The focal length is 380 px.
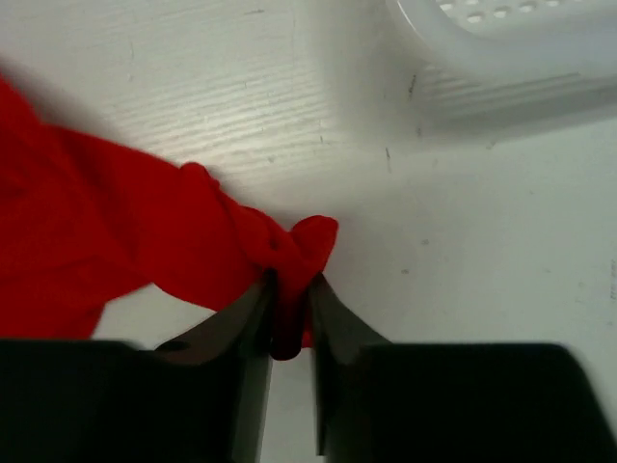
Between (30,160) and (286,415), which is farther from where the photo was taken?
(286,415)

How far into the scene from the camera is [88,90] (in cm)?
20.6

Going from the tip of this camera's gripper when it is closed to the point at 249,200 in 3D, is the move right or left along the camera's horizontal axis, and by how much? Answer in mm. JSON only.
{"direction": "left", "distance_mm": 29}

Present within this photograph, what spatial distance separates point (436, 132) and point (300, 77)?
0.282ft

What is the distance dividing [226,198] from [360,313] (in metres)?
0.109

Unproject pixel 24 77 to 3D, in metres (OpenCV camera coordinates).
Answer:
(-0.155, -0.087, 0.203)

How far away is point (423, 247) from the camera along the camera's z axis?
9.21 inches

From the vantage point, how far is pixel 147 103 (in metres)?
0.210

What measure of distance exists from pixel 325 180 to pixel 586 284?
0.611 feet

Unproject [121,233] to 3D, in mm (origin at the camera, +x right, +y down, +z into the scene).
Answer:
(-100, -2, 201)

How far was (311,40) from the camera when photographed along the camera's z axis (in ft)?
0.692

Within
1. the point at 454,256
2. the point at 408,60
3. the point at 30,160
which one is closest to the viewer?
the point at 30,160

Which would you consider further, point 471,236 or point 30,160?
point 471,236

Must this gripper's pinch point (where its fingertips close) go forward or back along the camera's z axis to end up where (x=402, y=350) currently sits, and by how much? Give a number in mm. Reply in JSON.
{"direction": "back", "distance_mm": 115}

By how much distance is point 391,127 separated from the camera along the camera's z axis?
222 mm

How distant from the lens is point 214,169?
21.8 centimetres

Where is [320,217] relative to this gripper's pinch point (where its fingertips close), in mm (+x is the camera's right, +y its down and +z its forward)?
(13, -28, 67)

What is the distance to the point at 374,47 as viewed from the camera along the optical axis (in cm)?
21.4

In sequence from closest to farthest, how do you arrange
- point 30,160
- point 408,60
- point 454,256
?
point 30,160 → point 408,60 → point 454,256

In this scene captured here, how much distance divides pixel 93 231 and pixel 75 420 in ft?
0.634

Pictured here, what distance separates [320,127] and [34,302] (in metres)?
0.184

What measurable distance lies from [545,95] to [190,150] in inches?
8.39

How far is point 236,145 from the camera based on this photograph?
217 millimetres

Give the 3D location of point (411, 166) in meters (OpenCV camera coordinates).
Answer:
(0.061, -0.042, 0.226)

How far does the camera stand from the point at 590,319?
0.250 metres

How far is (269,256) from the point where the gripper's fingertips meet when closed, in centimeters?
1.3
